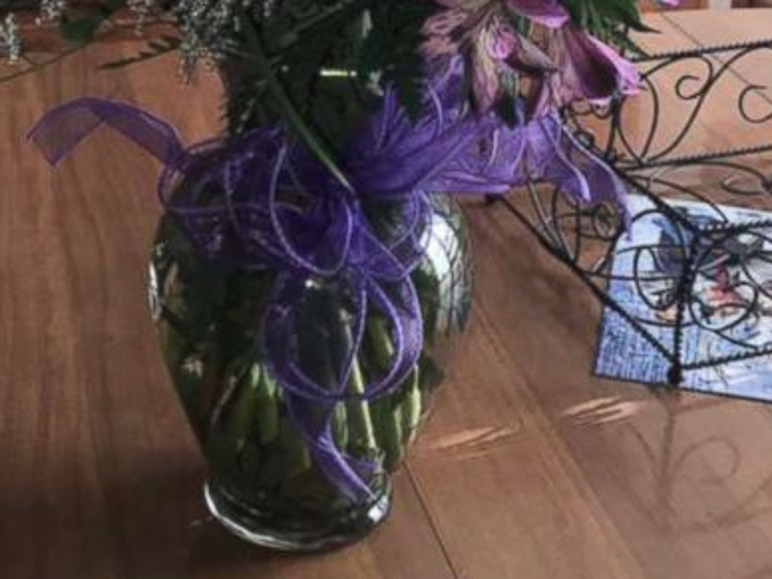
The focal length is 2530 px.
how long is the thing, the purple ribbon
Report lengths in inches. Leave out the unit.
9.6
How wide should I open the fingers to get around the clear glass vase at x=257, y=408 (inches)? Leave out the unit.
6.3
